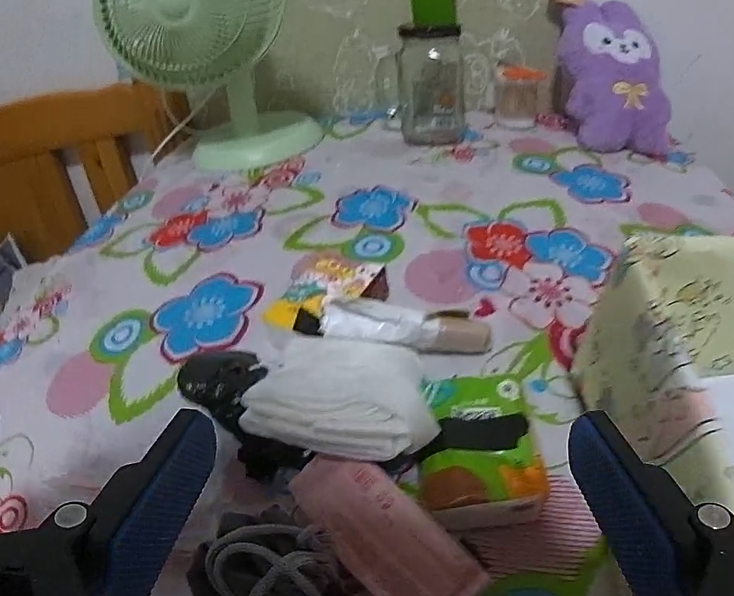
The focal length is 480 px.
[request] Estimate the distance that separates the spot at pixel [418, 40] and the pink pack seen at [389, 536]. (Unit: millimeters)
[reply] 474 mm.
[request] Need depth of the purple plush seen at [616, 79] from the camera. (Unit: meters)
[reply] 0.456 m.
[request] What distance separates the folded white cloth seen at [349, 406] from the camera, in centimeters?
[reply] 18.5 cm.
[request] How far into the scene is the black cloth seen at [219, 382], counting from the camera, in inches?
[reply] 8.4 in.
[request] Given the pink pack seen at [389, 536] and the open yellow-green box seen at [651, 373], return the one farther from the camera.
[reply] The pink pack.
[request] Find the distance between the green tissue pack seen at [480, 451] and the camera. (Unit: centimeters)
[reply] 19.4 cm.
